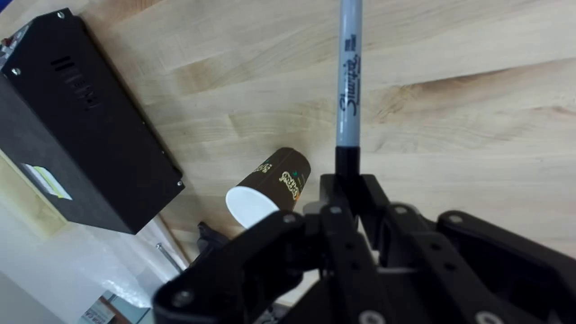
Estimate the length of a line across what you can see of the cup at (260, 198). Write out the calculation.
True size ≈ 12.7 cm
Edge pixels: (236, 219), (307, 161)
Size in the image = √((307 − 236)² + (219 − 161)²) = 92 px
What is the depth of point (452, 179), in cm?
38.0
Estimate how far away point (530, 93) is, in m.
0.291
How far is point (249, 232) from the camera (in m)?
0.111
